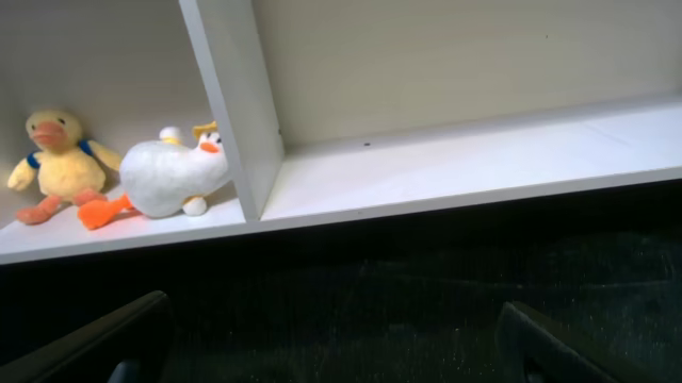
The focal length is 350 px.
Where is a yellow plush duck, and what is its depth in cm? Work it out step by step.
Pixel: (65, 165)
Opposite edges: (50, 217), (79, 122)
Apparent size = √((79 - 50)² + (217 - 122)²) = 99 px
True size ≈ 11.6 cm
Distance = focal length · true size / apparent size = 350 · 11.6 / 99 = 41.0 cm
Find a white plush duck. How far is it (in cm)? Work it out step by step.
Pixel: (174, 173)
Opposite edges: (146, 142), (156, 217)
Apparent size = √((156 - 146)² + (217 - 142)²) = 76 px
True size ≈ 7.4 cm
Distance = focal length · true size / apparent size = 350 · 7.4 / 76 = 34.1 cm
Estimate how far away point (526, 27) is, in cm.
43.4
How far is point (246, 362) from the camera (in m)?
0.306
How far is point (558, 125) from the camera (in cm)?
42.7
